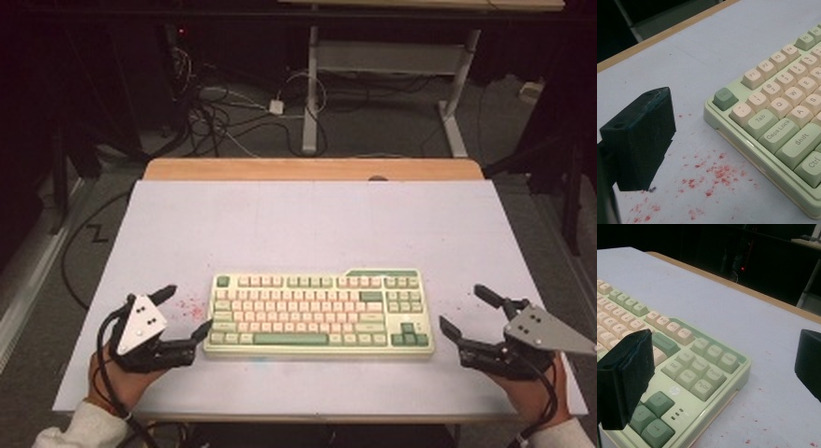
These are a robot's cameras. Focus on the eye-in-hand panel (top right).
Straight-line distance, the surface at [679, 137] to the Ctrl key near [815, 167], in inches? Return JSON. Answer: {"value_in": 5.6}
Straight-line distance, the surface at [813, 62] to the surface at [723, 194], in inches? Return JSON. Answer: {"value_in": 6.1}
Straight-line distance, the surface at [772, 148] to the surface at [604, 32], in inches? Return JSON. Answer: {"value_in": 68.2}
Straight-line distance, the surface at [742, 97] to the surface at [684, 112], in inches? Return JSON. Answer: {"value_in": 3.3}
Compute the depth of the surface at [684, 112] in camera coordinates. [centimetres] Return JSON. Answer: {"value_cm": 25.4}
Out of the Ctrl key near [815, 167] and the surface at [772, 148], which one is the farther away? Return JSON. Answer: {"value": "surface at [772, 148]"}
